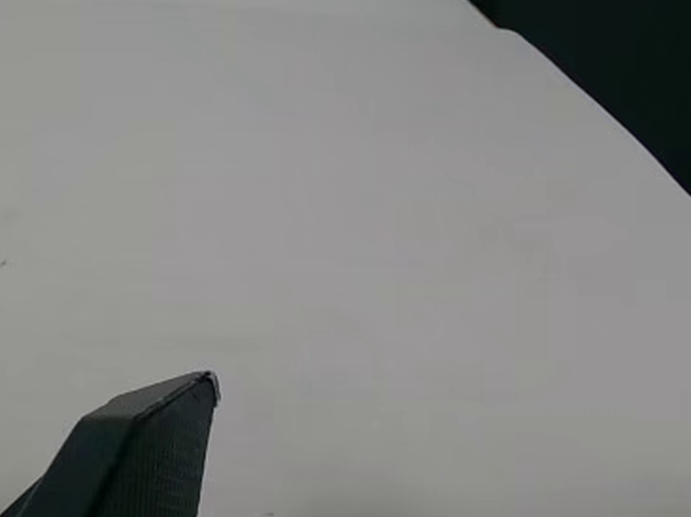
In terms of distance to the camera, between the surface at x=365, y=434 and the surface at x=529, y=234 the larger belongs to the surface at x=529, y=234.
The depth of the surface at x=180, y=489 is 3.5 inches.
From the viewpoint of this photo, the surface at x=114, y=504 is 2.7 inches away.
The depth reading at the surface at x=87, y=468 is 2.8 inches.
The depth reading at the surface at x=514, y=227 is 11.2 inches.
